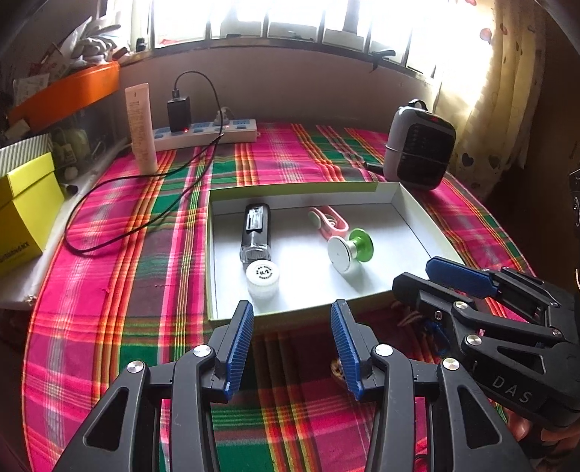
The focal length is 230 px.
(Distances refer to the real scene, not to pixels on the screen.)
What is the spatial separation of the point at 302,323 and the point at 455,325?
10.7 cm

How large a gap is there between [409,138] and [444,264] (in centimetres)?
23.0

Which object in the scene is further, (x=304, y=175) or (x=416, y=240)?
(x=304, y=175)

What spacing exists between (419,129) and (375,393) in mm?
338

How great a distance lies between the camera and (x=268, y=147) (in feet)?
1.294

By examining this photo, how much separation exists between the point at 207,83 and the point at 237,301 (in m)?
0.519

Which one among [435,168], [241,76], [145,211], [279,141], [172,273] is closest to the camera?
[172,273]

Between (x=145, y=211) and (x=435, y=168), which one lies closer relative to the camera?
(x=145, y=211)

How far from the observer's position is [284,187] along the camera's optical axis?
247mm

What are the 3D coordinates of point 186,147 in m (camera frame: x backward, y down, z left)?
(-0.382, -0.167, 0.193)

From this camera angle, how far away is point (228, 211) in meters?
0.248

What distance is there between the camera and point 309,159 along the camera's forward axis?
14.80 inches

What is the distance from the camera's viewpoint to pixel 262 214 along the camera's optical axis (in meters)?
0.223

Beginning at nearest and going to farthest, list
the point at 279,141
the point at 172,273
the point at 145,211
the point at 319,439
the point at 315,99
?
the point at 319,439
the point at 172,273
the point at 145,211
the point at 279,141
the point at 315,99

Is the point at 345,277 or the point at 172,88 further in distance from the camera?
the point at 172,88

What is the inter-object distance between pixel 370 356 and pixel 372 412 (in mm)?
102

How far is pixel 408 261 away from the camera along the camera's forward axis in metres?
0.229

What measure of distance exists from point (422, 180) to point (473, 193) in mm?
630

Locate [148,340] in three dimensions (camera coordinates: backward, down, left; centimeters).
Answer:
(-14.5, 8.1, 11.2)

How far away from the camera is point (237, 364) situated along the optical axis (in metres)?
0.077

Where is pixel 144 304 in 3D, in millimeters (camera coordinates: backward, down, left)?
(-166, 57, 126)

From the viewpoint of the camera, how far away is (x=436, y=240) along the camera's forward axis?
0.225 m

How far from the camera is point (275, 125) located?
496 mm
